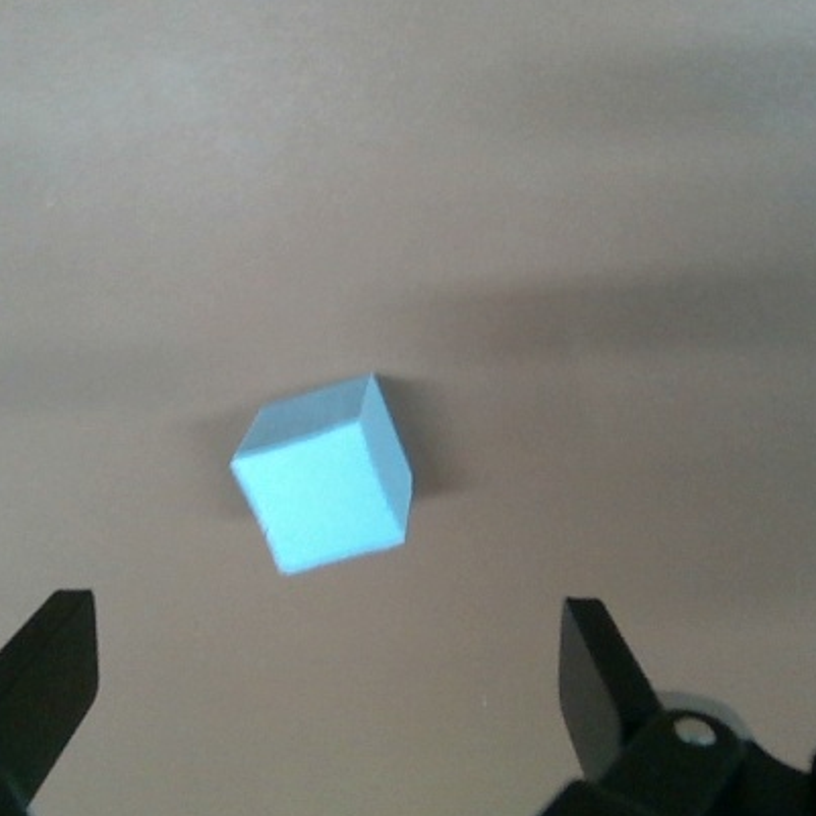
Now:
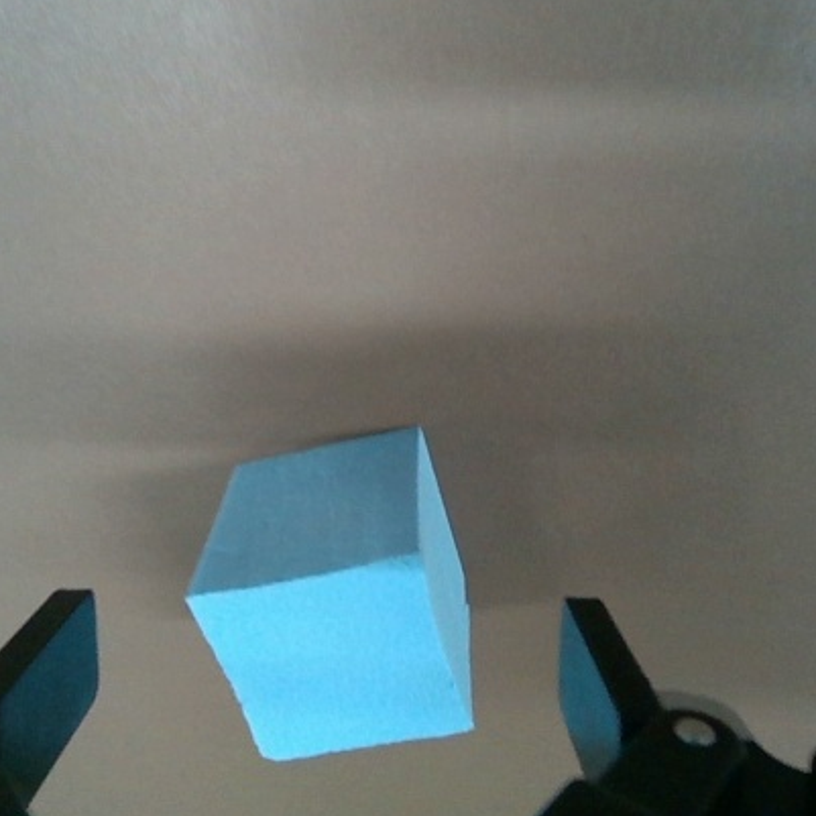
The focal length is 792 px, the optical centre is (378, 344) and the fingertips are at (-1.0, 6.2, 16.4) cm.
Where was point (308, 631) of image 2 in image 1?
[304, 474]
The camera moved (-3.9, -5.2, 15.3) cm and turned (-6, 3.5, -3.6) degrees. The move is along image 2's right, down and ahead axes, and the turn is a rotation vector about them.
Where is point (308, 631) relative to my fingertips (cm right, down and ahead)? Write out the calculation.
In image 1: (304, 474)
Lens distortion: small
With the camera's turn undone = (304, 474) rotated by (6, -3.5, 3.6) degrees = (251, 384)
Parallax in y = 384 − 631 = -247 px
Pixels from centre = 384 − 344 = 40 px
Depth = (focal length × move down − pixels from centre × move ahead) ÷ parallax = (792 × (-5.2) − 40 × 15.3) ÷ (-247) = (-4118.4 − 612) ÷ (-247) = -4730.4 ÷ (-247) = 19.2 cm
Right of the camera = (x − centre x) × depth ÷ focal length = (308 − 378) × 19.2 ÷ 792 = -1.7 cm
Down from the camera = (y − centre y) × depth ÷ focal length = (631 − 344) × 19.2 ÷ 792 = 7.0 cm
Offset = (right, down, depth) − fingertips = (-1.7, 7.0, 19.2) − (-1.0, 6.2, 16.4) = (-0.7, 0.8, 2.8) cm
Between the fingers? no
